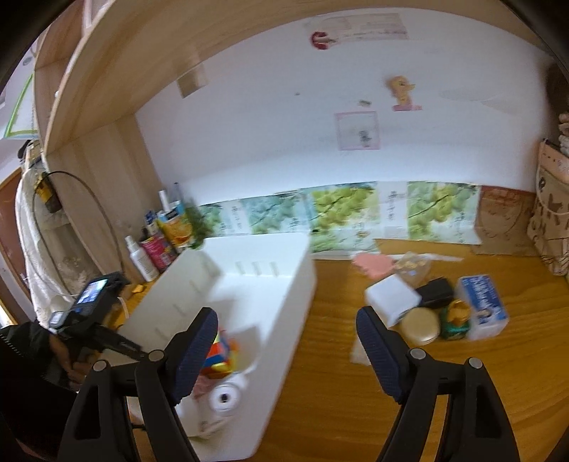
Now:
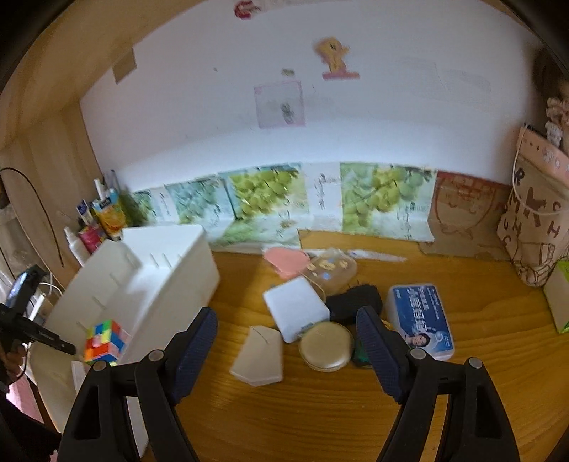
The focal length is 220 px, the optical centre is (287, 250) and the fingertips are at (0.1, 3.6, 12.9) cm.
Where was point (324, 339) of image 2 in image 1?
[418, 320]
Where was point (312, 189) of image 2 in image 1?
[384, 204]
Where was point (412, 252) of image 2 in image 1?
[466, 253]
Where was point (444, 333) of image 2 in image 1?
[501, 307]
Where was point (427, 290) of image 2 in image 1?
[484, 279]
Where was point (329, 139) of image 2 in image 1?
[399, 161]
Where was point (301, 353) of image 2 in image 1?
[402, 333]
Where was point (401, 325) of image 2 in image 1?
[472, 303]
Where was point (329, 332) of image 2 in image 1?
[420, 315]
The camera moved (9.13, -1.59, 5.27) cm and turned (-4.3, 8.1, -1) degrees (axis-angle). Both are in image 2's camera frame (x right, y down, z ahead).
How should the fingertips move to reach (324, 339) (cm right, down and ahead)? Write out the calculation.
Match in image 1: (418, 320)
Lens distortion: too large to triangulate
Depth ≈ 20.1 cm
Right of the camera ≈ 3.6 cm
Down from the camera ≈ 8.7 cm
Offset = (right, down, depth) − fingertips = (3.6, 8.7, 20.1) − (0.1, 3.6, 12.9) = (3.5, 5.1, 7.2) cm
Between the fingers? no
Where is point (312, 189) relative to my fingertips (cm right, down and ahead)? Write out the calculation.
Match in image 1: (384, 204)
Lens distortion: too large to triangulate
Depth ≈ 35.4 cm
Right of the camera ≈ 4.1 cm
Down from the camera ≈ -10.1 cm
Offset = (right, down, depth) − fingertips = (4.1, -10.1, 35.4) − (0.1, 3.6, 12.9) = (4.0, -13.7, 22.5) cm
Between the fingers? no
